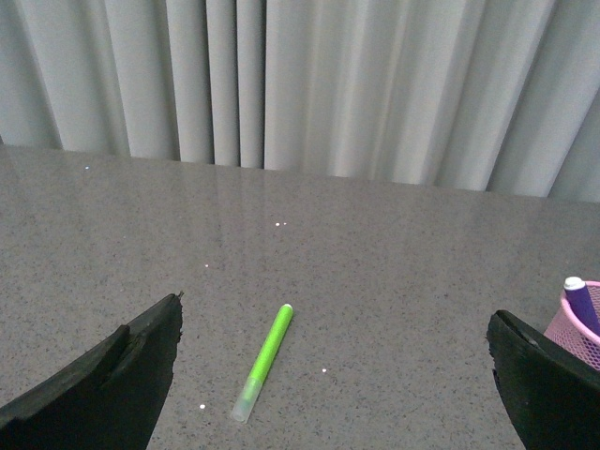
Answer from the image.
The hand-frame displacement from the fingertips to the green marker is 48 millimeters to the left, 213 millimeters down and 144 millimeters forward.
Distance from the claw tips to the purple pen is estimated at 309 millimeters.
